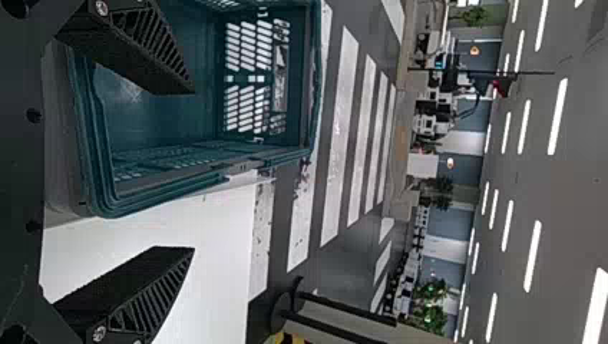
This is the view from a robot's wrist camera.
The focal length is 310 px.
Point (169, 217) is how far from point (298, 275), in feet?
Taking depth into account, point (298, 275) and point (169, 217) are 8.5 feet apart.

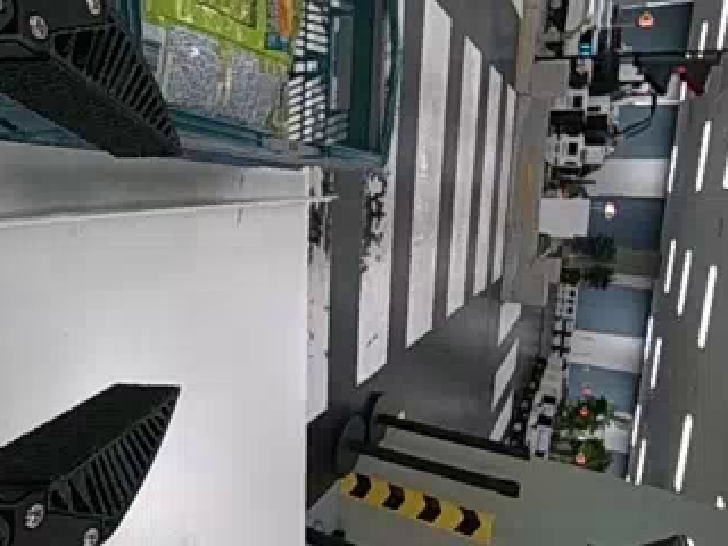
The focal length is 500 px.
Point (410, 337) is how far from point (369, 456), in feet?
Taking depth into account, point (369, 456) and point (410, 337) are 3.4 feet apart.

